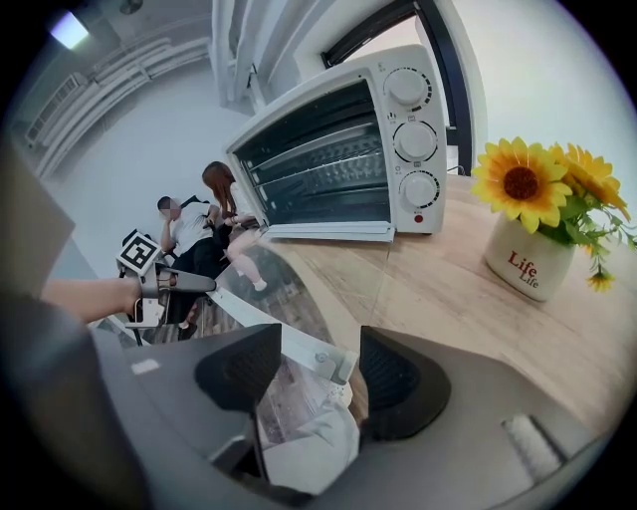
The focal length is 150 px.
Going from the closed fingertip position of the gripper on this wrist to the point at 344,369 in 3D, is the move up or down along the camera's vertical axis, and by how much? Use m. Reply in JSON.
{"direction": "down", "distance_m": 0.057}

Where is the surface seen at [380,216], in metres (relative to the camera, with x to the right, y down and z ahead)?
(0.105, -0.063, 0.252)

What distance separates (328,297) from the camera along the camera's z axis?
201 millimetres

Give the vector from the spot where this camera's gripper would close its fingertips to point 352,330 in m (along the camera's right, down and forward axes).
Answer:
(0.042, 0.035, 0.049)

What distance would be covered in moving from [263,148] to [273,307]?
31.2 cm

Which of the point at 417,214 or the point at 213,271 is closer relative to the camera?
the point at 417,214

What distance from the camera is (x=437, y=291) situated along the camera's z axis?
6.05 inches

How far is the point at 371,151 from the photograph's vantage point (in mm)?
185

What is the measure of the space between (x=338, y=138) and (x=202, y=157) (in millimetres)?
2117

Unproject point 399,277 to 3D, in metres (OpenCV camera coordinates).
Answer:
(0.106, 0.035, 0.189)

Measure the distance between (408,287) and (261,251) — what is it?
13.17 inches

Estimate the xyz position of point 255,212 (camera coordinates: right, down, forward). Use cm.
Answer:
(-17.8, -10.6, 37.6)

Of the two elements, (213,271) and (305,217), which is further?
(213,271)

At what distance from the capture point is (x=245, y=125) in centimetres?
21.6

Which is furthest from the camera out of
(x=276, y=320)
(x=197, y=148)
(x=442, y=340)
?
(x=197, y=148)

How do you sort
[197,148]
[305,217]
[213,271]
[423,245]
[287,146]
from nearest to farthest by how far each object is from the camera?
[423,245], [287,146], [305,217], [213,271], [197,148]

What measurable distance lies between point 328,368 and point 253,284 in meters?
0.21

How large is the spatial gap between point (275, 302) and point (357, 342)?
13.8cm

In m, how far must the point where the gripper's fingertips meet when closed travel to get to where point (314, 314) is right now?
0.09

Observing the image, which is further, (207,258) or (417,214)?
(207,258)

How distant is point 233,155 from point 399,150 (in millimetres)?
349

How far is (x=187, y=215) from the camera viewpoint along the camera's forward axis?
1284mm

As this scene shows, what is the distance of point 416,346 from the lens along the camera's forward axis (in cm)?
5.7

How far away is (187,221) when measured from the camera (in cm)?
126.5

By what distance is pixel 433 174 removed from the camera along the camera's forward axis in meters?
0.15

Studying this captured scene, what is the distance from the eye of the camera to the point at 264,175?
1.071ft

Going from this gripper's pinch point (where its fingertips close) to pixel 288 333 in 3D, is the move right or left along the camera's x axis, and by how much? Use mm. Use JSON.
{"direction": "left", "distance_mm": 34}
